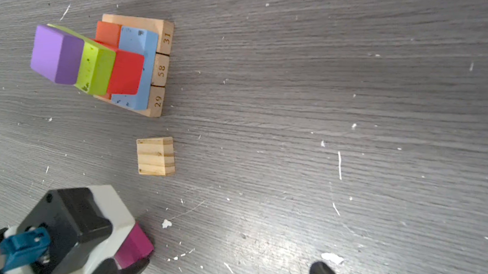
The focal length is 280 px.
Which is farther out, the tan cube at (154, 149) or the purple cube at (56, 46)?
tan cube

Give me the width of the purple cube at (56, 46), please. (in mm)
33

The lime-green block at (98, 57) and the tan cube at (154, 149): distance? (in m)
0.086

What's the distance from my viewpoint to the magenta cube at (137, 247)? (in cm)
24.4

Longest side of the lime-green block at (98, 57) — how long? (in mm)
31

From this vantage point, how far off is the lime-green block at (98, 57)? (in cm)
18.3

